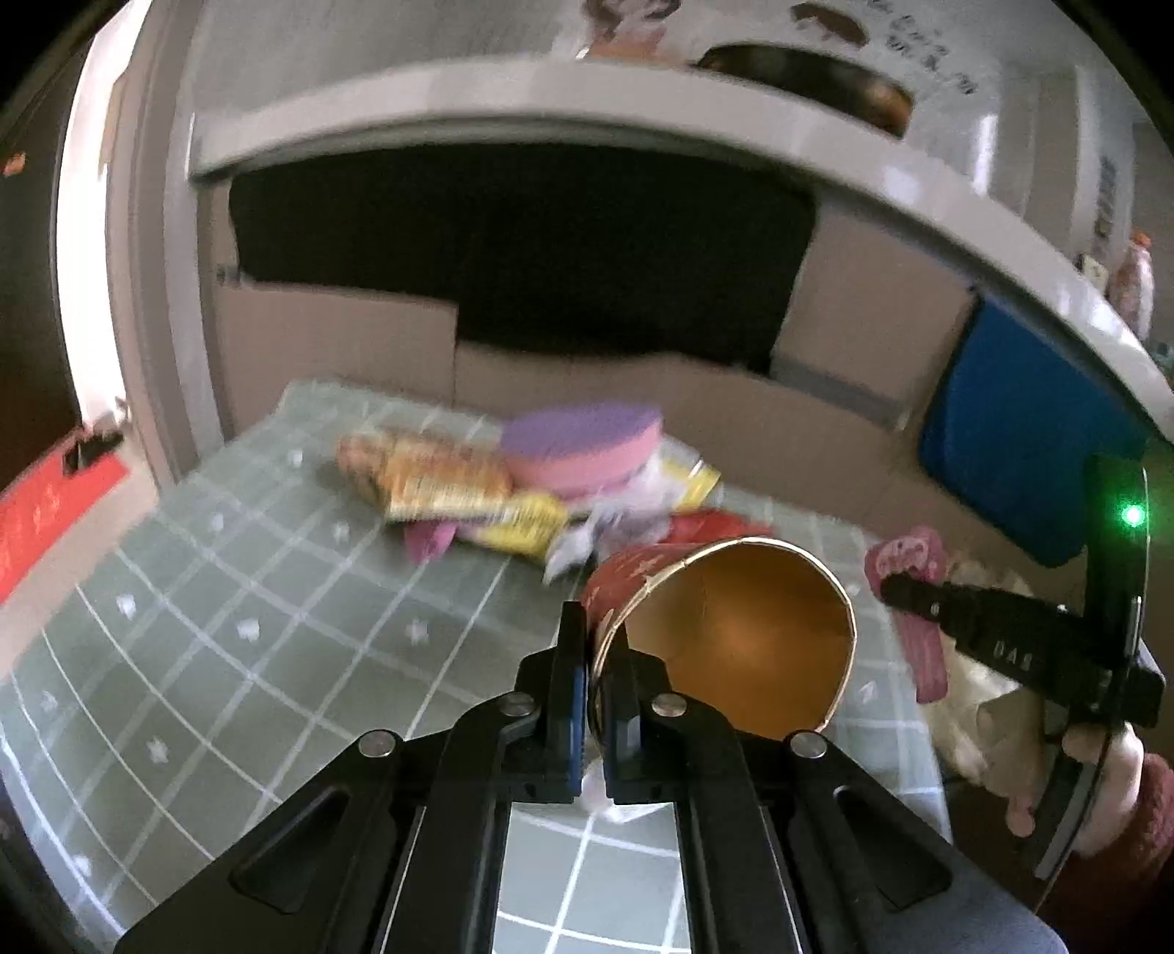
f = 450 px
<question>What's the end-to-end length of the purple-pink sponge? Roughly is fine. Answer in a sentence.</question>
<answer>It measures roughly 4 inches.</answer>
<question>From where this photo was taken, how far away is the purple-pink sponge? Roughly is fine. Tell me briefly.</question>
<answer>About 11 inches from the camera.</answer>
